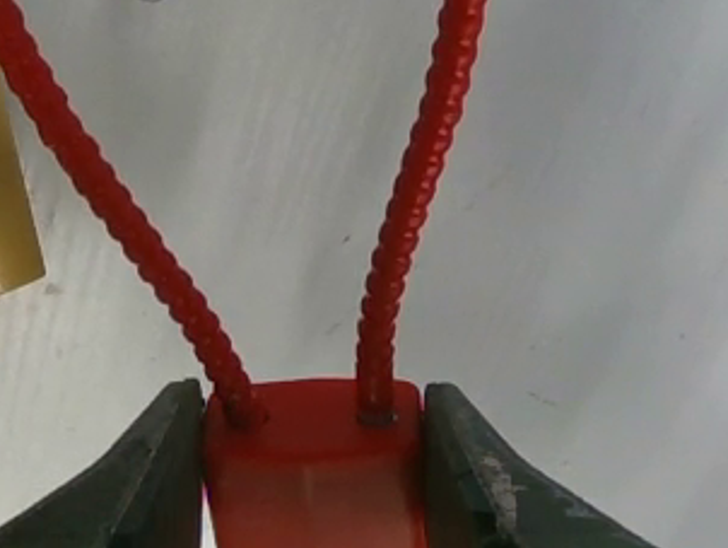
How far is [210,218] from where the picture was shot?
20.9cm

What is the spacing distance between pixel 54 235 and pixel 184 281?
7.7 cm

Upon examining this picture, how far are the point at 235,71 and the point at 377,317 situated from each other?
0.086 metres

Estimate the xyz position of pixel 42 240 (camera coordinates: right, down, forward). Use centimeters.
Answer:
(-6.7, -0.7, 19.3)

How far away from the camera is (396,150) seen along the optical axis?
22.4cm

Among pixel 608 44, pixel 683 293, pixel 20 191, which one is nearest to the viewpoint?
pixel 20 191

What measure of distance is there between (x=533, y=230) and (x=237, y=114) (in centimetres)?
9.5

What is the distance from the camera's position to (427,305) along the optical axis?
25.1 cm

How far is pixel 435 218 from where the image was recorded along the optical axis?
0.239 meters

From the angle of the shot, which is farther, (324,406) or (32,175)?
(32,175)

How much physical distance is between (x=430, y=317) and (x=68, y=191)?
0.104 m

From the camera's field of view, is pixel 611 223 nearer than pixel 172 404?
No

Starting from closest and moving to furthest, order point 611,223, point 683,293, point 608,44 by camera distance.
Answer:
point 608,44, point 611,223, point 683,293

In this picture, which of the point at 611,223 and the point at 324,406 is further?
the point at 611,223

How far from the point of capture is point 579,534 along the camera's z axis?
8.9 cm

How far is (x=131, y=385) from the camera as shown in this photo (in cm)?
21.9

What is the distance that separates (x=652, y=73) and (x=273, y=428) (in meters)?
0.164

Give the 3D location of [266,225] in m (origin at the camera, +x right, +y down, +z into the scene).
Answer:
(-0.023, -0.011, 0.217)

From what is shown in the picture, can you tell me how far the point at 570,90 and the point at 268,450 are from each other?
0.146 metres

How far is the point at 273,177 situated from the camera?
0.212 meters

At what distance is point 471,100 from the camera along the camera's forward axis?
228 mm

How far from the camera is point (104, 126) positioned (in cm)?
18.8

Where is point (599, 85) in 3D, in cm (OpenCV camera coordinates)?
(6.0, -4.8, 24.4)
